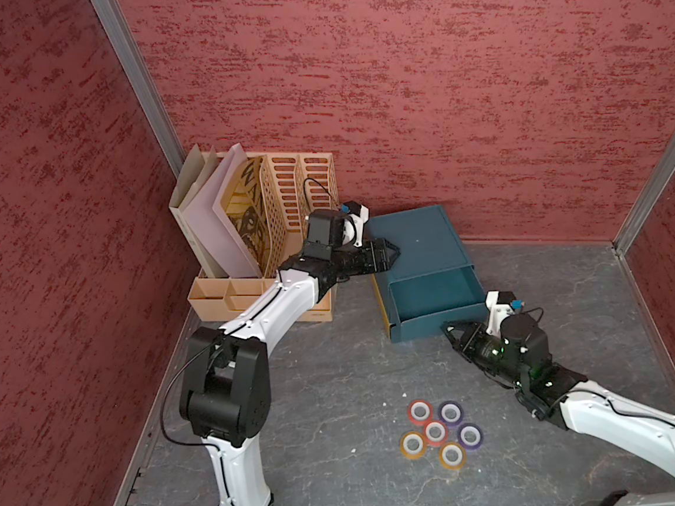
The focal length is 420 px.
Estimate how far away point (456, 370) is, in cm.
98.2
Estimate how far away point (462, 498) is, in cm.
80.7
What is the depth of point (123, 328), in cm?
85.9
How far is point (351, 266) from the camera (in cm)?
80.5
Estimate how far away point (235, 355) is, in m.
0.540
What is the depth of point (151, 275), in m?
0.965
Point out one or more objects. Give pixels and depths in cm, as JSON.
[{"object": "pink folder", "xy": [226, 259], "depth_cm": 99.8}, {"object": "orange tape roll", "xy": [452, 455], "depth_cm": 86.0}]
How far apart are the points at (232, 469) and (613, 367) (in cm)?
83.6
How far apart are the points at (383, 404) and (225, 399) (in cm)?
46.4
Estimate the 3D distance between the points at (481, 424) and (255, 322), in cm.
56.3
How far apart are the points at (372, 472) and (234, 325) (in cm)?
46.5
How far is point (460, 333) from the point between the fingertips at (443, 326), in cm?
4.3
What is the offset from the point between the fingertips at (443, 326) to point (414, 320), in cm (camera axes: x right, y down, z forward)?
-5.7, -1.5, -3.0
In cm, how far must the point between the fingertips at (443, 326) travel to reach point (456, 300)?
10.1
